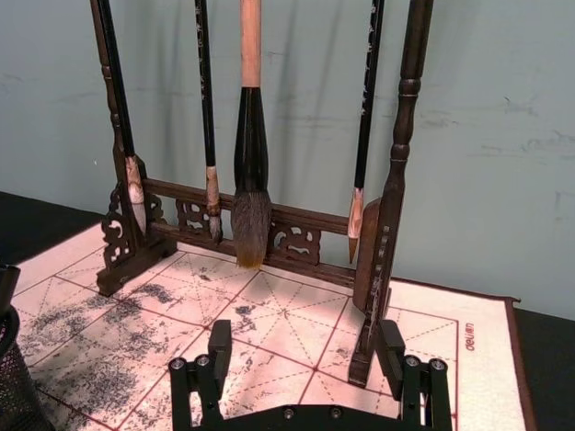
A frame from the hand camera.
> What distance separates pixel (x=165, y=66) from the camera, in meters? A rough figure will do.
Approx. 0.42 m
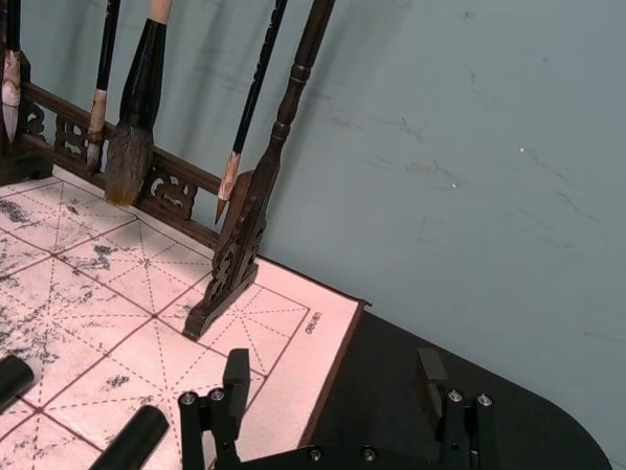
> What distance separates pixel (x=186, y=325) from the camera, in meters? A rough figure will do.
Approx. 0.31 m
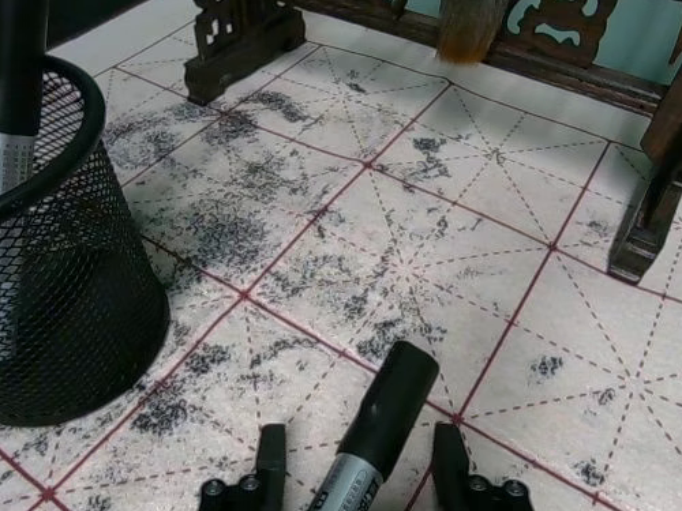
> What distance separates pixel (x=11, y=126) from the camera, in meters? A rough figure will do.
Approx. 0.16 m
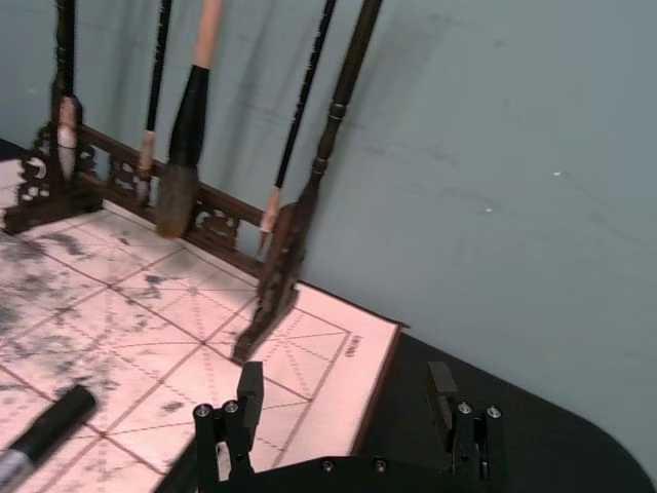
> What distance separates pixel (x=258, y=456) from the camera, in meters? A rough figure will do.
Approx. 0.25 m
